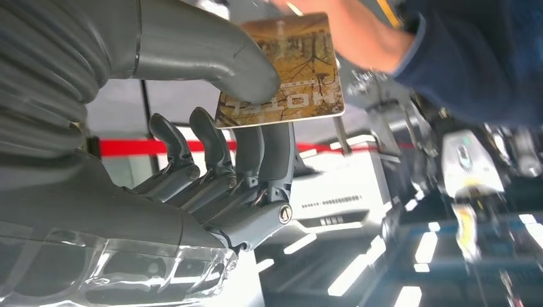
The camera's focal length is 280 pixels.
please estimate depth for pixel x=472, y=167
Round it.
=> 1.5m
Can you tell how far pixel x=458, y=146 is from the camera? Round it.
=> 1.6m
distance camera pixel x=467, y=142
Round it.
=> 1.5m
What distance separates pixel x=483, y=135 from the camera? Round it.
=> 1.5m
